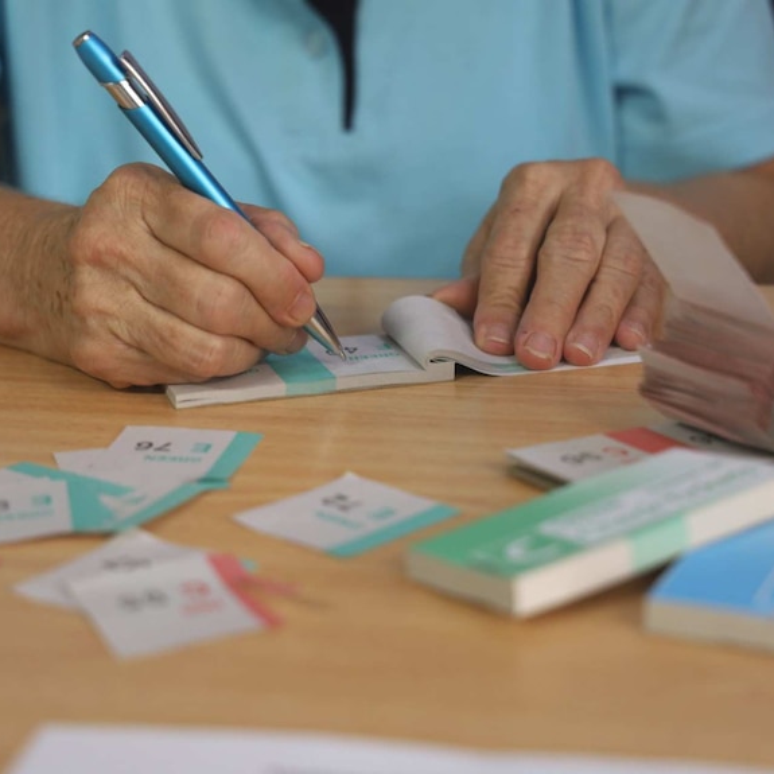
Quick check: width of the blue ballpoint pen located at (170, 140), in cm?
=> 1.3
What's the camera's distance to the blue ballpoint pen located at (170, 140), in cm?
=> 70.3
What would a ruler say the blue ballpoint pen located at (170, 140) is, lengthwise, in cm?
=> 14.6
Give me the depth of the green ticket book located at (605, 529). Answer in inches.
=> 21.3
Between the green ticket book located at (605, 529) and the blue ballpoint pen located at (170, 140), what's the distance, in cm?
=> 24.2
